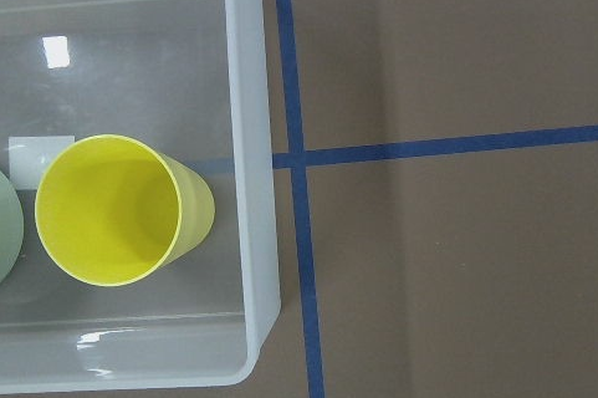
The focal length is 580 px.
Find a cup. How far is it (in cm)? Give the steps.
Position in the image: (108, 210)
Edges: (81, 140), (156, 269)
Apparent size = sqrt((156 - 81)^2 + (269 - 140)^2) = 149 px
Physical size ≈ 8.6 cm
Depth = focal length * physical size / apparent size = 580 * 8.6 / 149 = 33.5 cm
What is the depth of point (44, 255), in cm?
37.7
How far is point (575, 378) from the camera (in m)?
0.36
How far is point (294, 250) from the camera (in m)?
0.37
